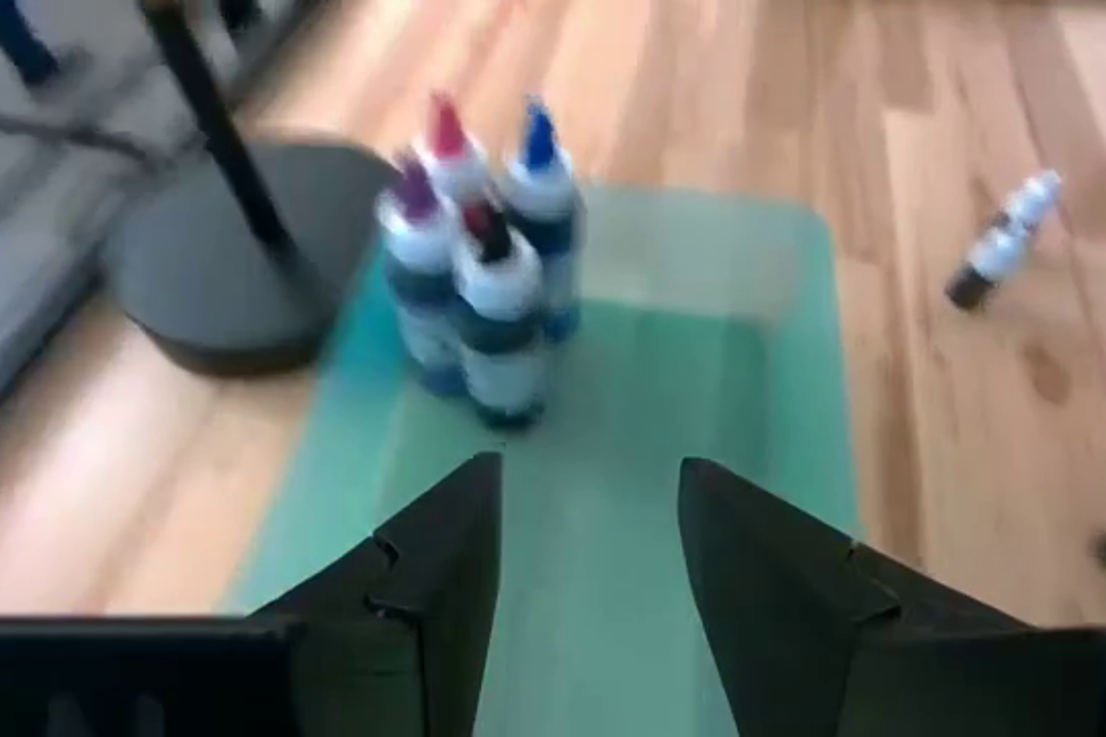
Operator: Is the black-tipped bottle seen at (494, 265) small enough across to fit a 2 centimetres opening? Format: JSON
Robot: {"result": false}
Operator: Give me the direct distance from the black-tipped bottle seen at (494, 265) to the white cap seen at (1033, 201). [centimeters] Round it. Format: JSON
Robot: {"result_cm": 28}
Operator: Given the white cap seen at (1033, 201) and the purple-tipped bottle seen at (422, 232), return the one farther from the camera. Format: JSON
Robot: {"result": "white cap"}
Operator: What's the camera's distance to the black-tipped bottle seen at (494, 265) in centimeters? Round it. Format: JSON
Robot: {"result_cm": 23}
